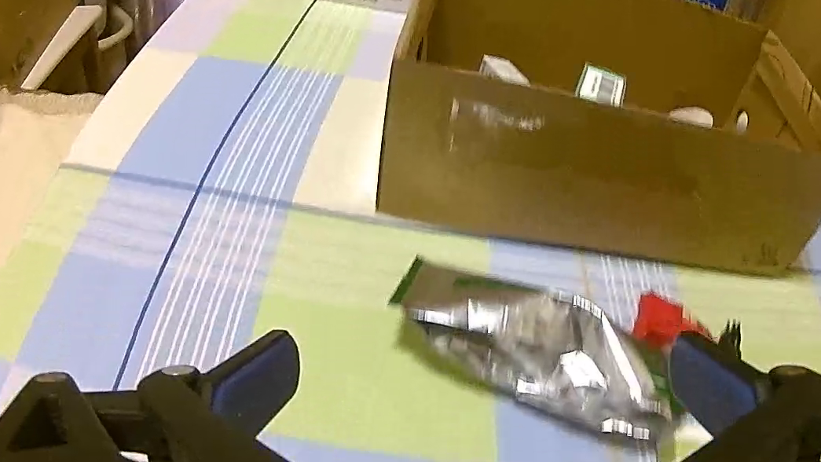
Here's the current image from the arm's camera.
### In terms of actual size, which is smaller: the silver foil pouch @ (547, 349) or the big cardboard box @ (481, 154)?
The silver foil pouch

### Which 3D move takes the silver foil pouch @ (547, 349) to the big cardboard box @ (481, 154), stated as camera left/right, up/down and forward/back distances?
Left: 3.7 centimetres, up: 11.4 centimetres and forward: 5.2 centimetres

